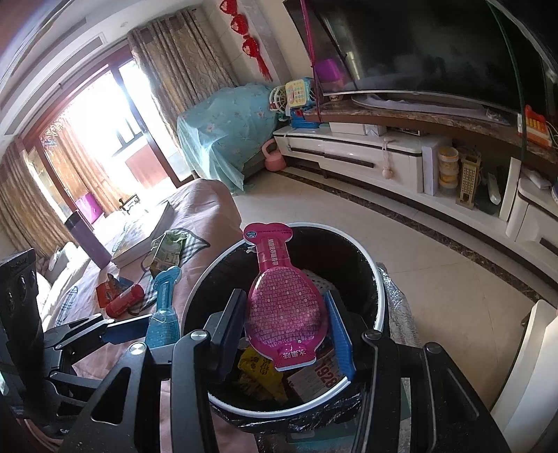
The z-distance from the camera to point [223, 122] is 58.7 in.
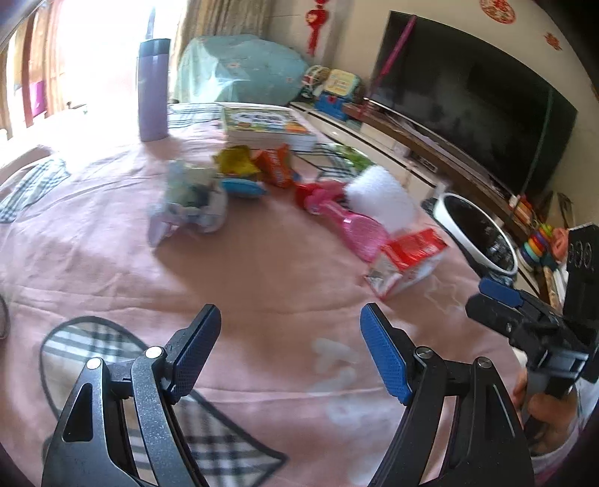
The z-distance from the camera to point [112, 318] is 5.3 in.
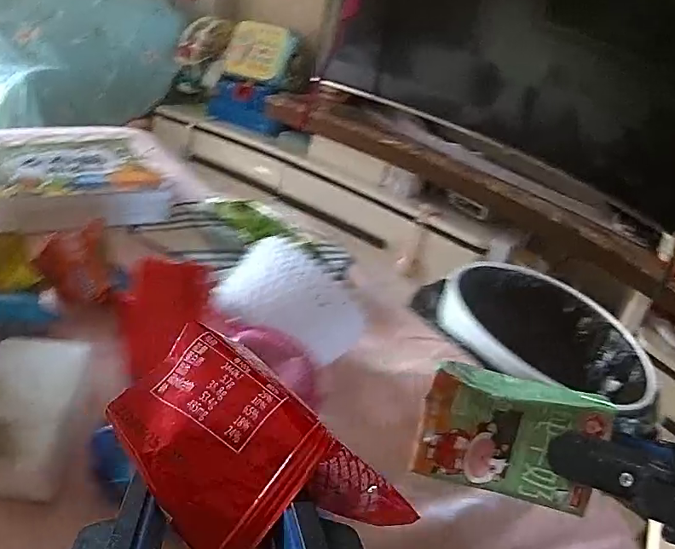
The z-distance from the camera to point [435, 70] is 53.6 in.
